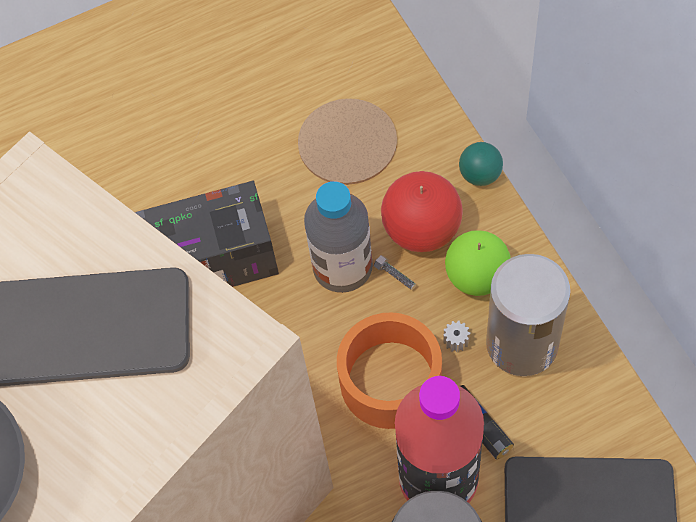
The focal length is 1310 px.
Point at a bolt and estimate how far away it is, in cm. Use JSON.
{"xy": [394, 272], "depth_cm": 123.6}
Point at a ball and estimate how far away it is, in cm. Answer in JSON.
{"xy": [481, 164], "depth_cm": 124.9}
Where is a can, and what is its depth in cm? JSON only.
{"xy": [526, 314], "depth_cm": 108.5}
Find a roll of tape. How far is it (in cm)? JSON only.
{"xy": [373, 336], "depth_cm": 119.4}
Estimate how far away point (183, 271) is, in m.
0.881
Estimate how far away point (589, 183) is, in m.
1.967
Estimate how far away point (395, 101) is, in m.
1.335
